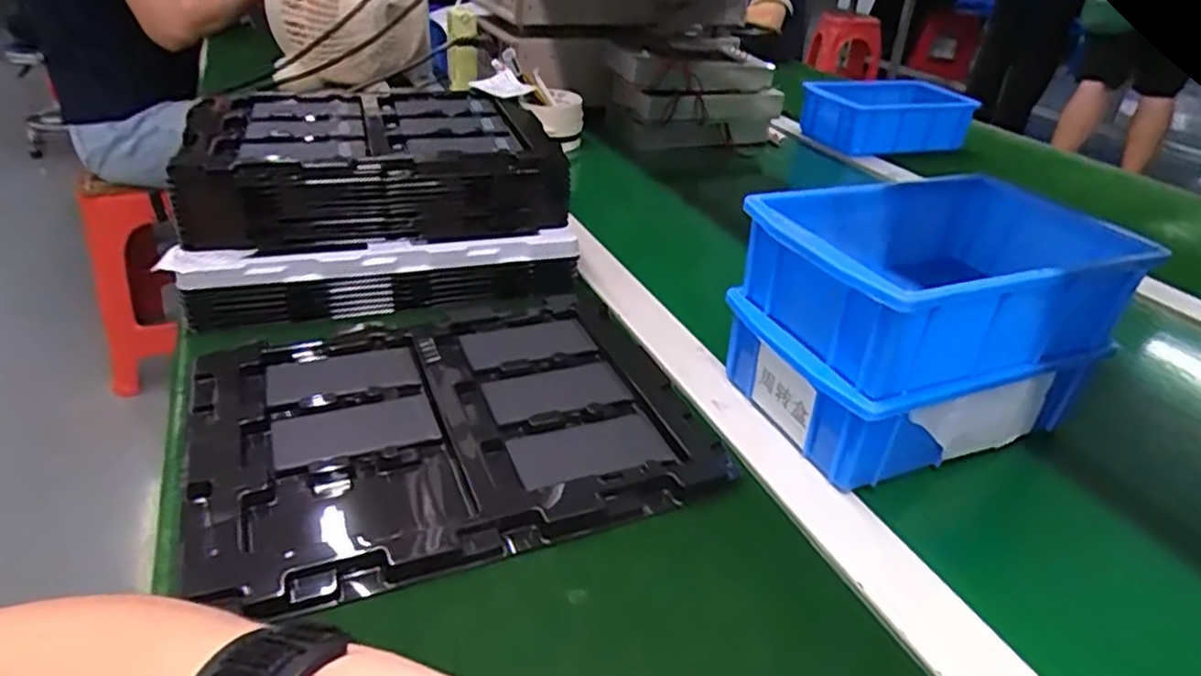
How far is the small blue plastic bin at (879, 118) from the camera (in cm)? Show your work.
Opposite edges: (799, 119), (973, 115)
True span ≈ 23.6 cm
Span in the image = √((973 - 799)² + (119 - 115)²) = 174 px
Focal length ≈ 720 px
Depth = focal length × true span / span in the image = 720 × 23.6 / 174 = 97.7 cm
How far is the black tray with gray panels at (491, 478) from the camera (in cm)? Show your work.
Opposite edges: (182, 537), (725, 447)
True span ≈ 32.6 cm
Span in the image = √((725 - 182)² + (537 - 447)²) = 550 px
Depth = focal length × true span / span in the image = 720 × 32.6 / 550 = 42.7 cm
